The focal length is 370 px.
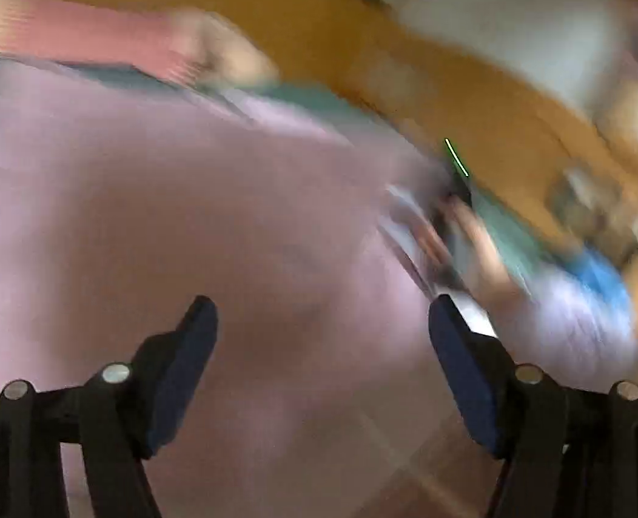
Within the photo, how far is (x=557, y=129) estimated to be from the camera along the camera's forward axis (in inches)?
42.08

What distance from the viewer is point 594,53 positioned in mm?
900

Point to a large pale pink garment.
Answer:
(151, 230)

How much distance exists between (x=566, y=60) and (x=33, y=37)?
1.679 meters

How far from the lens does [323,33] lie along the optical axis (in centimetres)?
142.0

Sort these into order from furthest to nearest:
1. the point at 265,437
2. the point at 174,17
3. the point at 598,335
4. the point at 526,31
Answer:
1. the point at 526,31
2. the point at 174,17
3. the point at 598,335
4. the point at 265,437

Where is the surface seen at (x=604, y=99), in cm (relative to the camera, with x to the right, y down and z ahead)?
(98.6, -50.0, 91.4)

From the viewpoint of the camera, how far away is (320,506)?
24.0cm

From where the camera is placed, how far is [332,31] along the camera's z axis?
4.692 ft

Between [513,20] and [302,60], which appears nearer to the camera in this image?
[513,20]

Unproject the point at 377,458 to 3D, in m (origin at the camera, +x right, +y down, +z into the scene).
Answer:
(0.050, 0.178, 0.294)

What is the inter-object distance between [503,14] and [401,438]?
152.2 cm

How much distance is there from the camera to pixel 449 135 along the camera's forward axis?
4.542ft

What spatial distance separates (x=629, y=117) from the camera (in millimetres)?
857

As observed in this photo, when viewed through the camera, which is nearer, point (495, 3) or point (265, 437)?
point (265, 437)

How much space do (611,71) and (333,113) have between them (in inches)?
41.61

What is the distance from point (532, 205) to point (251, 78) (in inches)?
42.40

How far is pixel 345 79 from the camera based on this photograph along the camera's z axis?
167.6 centimetres
